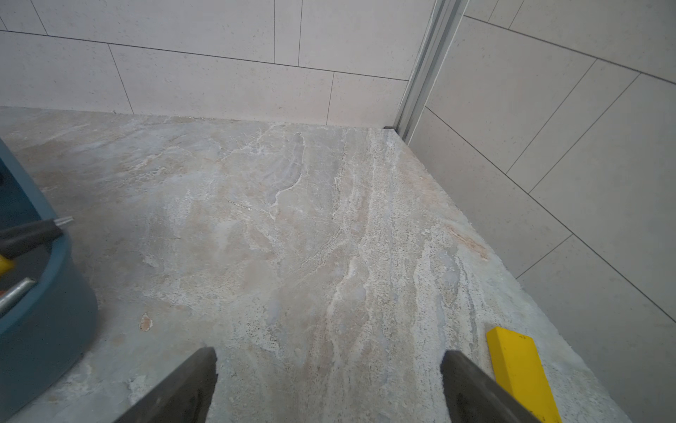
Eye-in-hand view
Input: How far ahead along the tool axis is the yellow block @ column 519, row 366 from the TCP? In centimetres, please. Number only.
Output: 5.2
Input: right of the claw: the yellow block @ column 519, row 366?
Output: Yes
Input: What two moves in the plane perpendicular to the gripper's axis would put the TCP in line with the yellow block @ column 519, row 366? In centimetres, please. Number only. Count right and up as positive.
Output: (14.2, -7.9)
